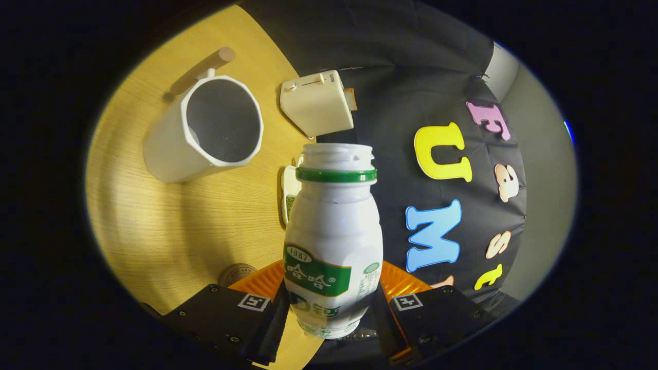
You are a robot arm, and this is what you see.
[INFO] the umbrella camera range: not visible
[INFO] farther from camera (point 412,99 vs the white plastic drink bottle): point 412,99
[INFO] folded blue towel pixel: not found
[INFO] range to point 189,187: 17.2 cm
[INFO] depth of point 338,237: 7.3 cm
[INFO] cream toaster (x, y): 317,103
